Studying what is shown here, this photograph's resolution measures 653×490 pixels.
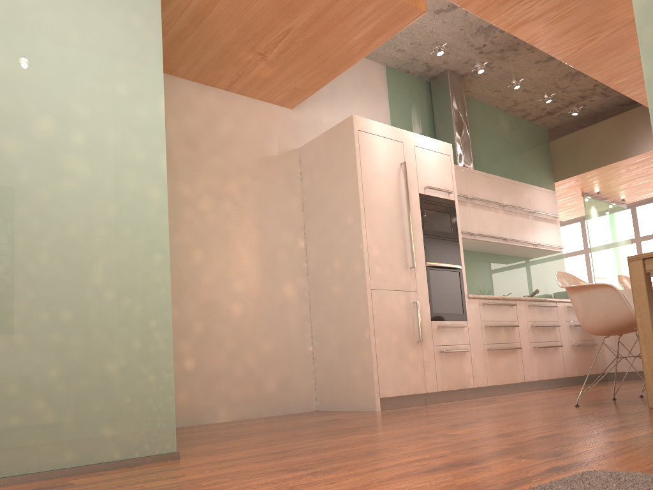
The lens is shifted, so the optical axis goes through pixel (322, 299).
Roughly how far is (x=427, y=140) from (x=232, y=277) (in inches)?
82.4

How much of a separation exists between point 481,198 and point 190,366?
3.49 m

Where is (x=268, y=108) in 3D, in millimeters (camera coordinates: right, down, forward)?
(-456, -1626, 4797)

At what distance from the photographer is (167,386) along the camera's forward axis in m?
2.27

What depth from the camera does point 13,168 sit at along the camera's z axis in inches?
80.4

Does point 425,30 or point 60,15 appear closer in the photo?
point 60,15

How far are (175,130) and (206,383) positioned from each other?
6.25ft

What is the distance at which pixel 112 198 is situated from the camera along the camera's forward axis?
7.38ft

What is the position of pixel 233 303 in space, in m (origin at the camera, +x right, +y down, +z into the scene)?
(-0.68, 0.03, 4.31)

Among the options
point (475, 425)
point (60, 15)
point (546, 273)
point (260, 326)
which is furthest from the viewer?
point (546, 273)

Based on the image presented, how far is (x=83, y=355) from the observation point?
2.10 meters

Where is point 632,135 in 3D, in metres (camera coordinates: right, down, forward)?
(3.73, -1.97, 6.77)

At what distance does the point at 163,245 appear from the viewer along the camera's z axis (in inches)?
92.7

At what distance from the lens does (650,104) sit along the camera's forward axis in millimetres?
1624

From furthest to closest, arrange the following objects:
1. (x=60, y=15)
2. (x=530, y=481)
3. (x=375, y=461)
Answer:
1. (x=60, y=15)
2. (x=375, y=461)
3. (x=530, y=481)

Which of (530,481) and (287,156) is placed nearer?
(530,481)

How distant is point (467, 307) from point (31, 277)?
3.69m

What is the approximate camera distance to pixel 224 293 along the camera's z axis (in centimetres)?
428

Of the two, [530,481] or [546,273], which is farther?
[546,273]

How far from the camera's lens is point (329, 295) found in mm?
4554

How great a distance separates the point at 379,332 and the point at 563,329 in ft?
8.55

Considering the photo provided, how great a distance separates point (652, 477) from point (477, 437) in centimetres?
107

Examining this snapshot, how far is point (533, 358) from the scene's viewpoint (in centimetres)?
539
